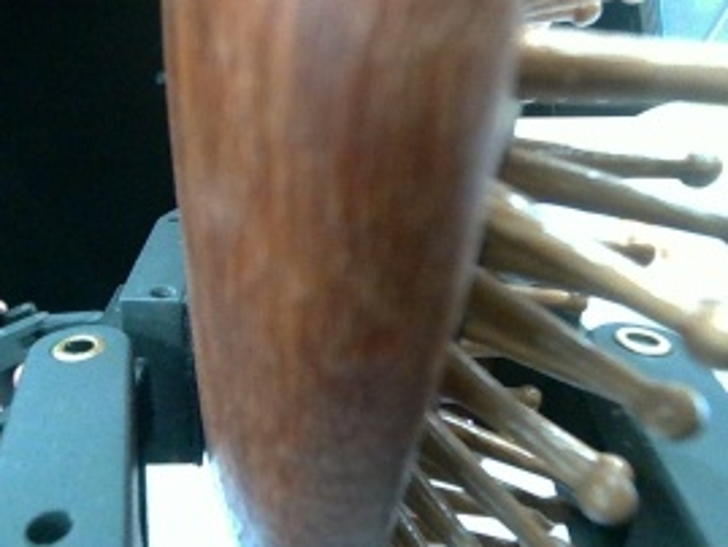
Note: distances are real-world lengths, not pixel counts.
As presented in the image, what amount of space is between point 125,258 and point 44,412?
1.253m

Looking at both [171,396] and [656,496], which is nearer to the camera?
[656,496]

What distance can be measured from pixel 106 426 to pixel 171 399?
27mm

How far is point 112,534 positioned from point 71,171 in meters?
1.217

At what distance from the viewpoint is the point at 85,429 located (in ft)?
0.194

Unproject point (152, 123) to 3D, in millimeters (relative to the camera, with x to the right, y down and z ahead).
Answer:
(-433, -309, 1157)

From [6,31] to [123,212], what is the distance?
39.9cm

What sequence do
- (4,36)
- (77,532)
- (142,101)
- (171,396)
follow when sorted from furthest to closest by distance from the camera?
1. (142,101)
2. (4,36)
3. (171,396)
4. (77,532)

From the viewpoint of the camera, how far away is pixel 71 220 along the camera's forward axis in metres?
1.136

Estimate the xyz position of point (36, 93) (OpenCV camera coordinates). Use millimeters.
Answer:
(-610, -337, 1018)

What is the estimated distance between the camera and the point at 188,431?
8.8cm

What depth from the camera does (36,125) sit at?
1.038 metres

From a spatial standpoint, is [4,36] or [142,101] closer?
[4,36]

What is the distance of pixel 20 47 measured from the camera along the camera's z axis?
0.975 metres

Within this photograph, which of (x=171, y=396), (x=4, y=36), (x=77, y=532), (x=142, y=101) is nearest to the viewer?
(x=77, y=532)

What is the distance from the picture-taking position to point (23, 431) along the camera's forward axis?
5.7cm

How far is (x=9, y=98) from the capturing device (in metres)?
0.996

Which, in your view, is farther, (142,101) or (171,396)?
(142,101)

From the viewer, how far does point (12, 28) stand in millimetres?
955

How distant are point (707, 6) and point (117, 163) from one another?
157.6 centimetres

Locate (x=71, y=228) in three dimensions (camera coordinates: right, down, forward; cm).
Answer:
(-60.1, -9.2, 114.0)

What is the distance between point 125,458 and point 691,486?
0.055 meters

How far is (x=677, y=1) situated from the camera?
5.127 feet
